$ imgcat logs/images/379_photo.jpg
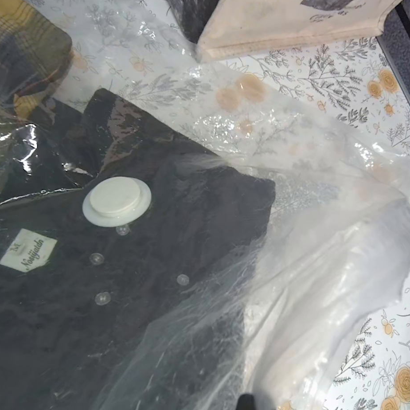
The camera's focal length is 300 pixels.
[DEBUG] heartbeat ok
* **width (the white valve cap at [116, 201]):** 0.059 metres
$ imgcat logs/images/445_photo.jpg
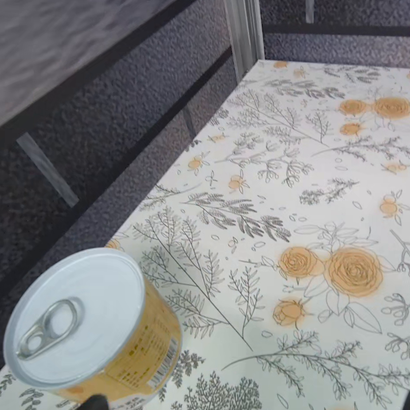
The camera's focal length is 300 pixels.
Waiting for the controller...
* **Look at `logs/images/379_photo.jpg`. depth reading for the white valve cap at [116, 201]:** 0.264 metres
